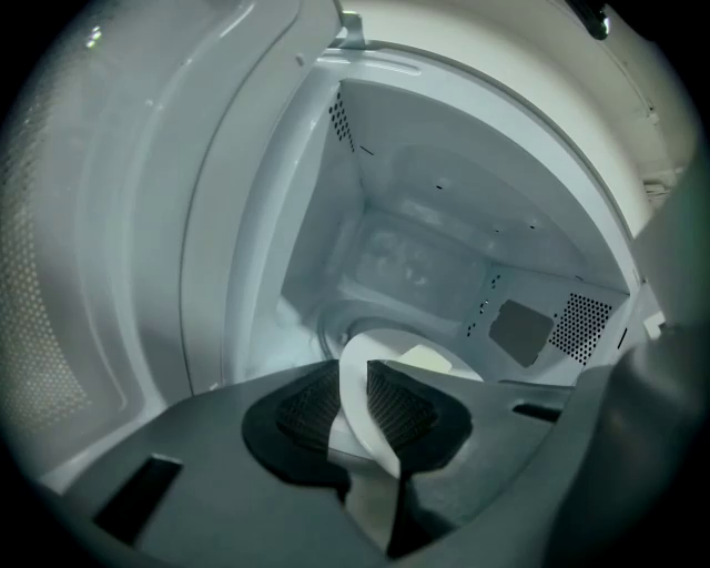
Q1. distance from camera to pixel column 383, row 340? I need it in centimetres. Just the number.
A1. 13.9

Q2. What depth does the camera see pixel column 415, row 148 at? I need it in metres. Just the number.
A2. 0.089

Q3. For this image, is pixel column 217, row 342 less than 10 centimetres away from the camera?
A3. yes

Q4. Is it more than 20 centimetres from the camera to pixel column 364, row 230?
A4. yes

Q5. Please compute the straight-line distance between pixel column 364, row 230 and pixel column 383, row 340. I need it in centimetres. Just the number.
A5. 22.7

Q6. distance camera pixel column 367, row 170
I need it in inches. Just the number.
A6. 5.8

